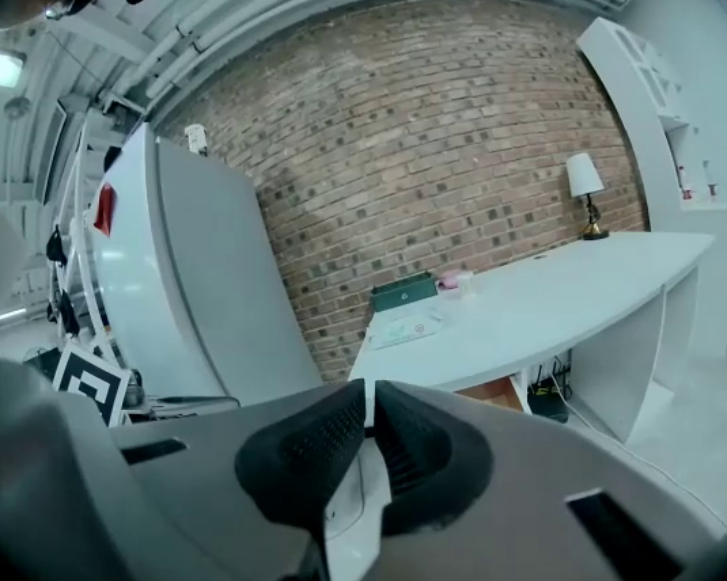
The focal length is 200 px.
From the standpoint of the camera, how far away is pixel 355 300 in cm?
99.5

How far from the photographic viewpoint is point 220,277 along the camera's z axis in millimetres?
585

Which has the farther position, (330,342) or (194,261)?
(330,342)

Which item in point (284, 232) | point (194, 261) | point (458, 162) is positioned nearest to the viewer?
point (194, 261)

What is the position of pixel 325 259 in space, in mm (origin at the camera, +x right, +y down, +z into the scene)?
(-184, -146, 973)

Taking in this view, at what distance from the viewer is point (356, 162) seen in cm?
85.5

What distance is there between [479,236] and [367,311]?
63.6 centimetres

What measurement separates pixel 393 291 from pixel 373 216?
36.3cm

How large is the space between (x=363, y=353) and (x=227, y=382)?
395 mm

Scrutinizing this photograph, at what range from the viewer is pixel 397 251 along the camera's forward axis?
0.917m

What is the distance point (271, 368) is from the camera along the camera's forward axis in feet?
2.315

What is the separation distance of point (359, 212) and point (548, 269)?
0.814 m

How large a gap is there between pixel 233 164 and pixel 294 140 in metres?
0.399

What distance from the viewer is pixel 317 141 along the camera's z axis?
33.71 inches

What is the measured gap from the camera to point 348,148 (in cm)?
84.6

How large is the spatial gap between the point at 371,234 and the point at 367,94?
2.387 feet

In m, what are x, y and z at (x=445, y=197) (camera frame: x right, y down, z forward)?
(0.369, -0.419, 0.835)

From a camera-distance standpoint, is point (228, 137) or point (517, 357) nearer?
point (517, 357)

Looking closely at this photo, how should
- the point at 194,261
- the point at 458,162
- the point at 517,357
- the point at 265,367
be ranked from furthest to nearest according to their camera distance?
the point at 458,162
the point at 265,367
the point at 194,261
the point at 517,357

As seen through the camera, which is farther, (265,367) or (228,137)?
(228,137)

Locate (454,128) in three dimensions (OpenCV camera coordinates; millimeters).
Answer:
(428, -762, 754)

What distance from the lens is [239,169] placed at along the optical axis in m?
0.939

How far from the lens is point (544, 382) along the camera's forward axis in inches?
34.15
